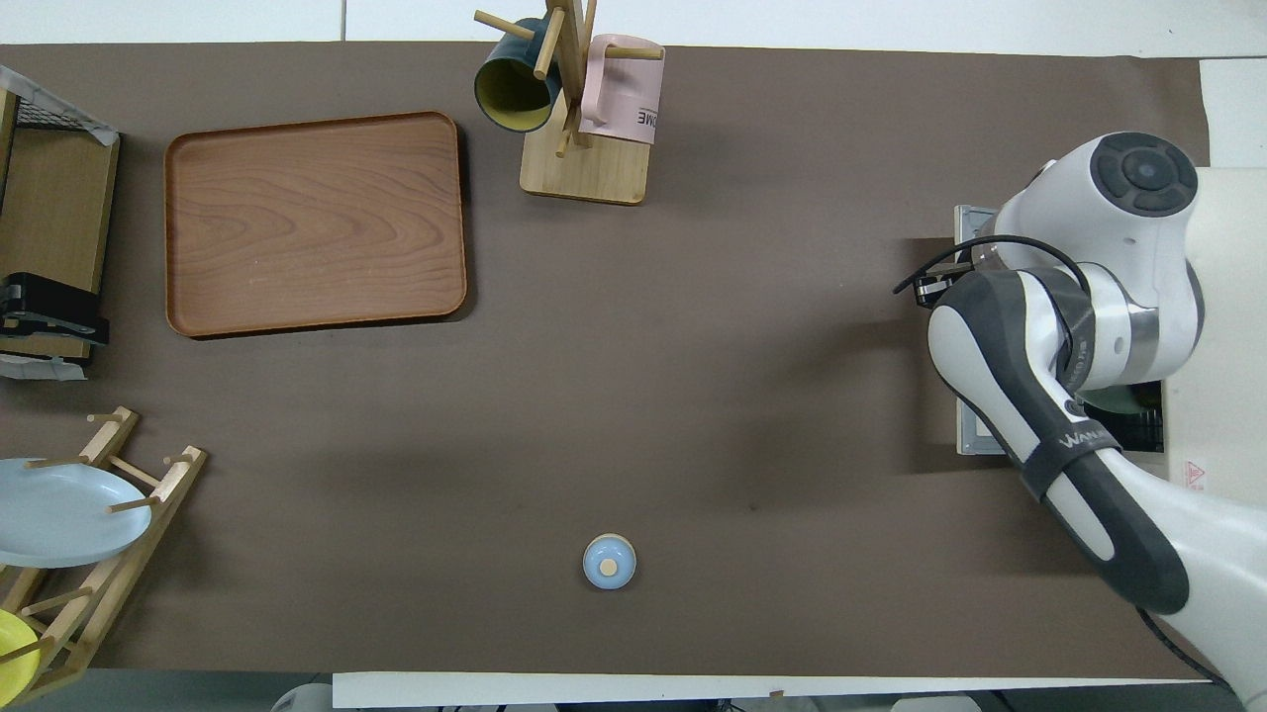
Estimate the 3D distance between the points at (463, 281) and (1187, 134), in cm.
95.8
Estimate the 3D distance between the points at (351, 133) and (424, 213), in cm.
14.6
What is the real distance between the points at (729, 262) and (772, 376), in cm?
15.6
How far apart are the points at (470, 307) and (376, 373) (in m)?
0.14
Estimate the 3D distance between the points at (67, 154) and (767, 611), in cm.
104.8
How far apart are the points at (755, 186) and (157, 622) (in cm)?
91.4
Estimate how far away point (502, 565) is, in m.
0.83
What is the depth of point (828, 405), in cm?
84.7
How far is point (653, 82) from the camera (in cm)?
68.7
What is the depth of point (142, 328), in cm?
84.9
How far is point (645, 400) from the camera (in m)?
0.85
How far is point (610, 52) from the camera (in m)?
0.65
